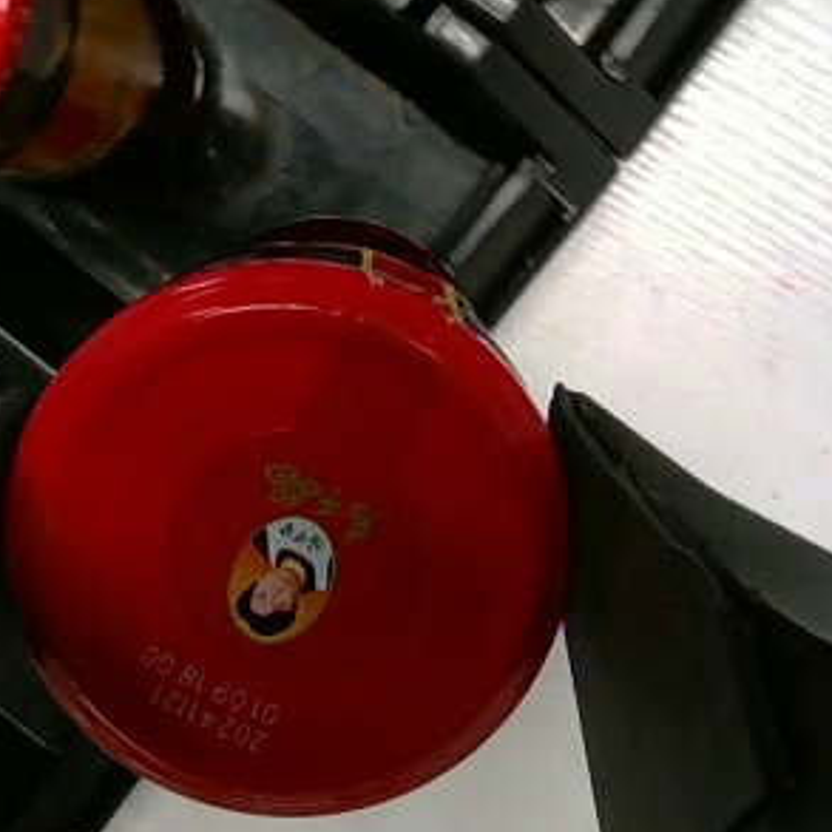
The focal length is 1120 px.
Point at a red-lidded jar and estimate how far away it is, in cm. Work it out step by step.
Position in the image: (288, 512)
Edges: (37, 664), (538, 414)
Size in the image = sqrt((538 - 37)**2 + (664 - 414)**2) = 560 px
Real size ~ 6.3 cm
Depth = focal length * real size / size in the image = 1120 * 6.3 / 560 = 12.6 cm
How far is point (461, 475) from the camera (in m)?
0.122
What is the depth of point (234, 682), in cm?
12.5
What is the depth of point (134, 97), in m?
0.256
